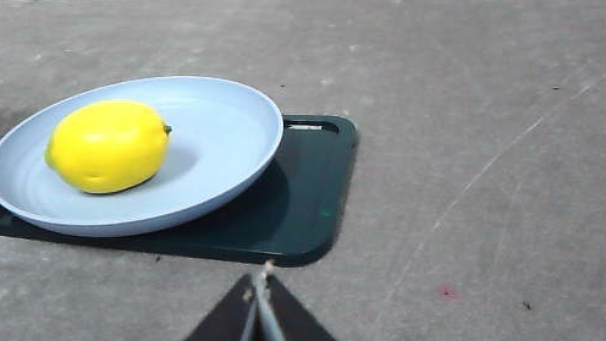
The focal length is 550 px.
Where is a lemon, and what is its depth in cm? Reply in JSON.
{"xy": [108, 147], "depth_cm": 33.6}
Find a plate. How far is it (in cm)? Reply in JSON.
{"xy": [227, 125], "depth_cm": 41.6}
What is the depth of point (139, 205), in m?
0.352
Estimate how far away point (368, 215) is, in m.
0.340
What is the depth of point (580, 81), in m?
0.462
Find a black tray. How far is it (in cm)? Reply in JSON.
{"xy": [285, 219], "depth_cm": 33.5}
